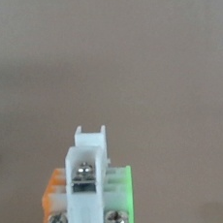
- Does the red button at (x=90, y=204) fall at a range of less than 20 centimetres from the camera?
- Yes.
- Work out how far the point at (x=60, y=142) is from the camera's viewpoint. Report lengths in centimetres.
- 45.5 centimetres.
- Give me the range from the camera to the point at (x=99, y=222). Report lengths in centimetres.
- 11.9 centimetres.
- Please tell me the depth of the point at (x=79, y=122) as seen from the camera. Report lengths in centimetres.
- 44.7 centimetres.
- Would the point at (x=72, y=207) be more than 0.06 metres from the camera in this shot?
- Yes.
